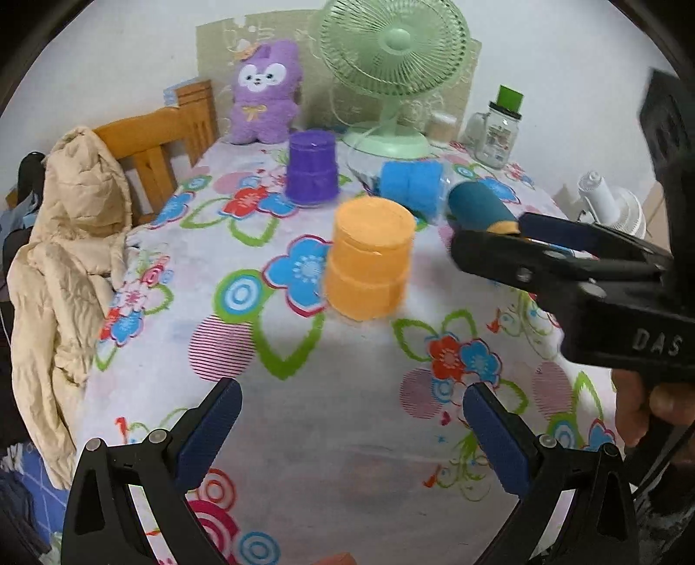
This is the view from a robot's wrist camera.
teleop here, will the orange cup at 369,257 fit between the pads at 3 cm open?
no
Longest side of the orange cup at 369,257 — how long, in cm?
9.2 cm end to end.
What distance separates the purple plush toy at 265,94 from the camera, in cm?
About 34.4 cm.
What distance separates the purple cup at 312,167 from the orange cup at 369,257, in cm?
I'd say 16.3 cm.
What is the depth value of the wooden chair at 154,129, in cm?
Approximately 36.9 cm.
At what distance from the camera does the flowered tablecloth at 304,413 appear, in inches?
That's 6.6 in.
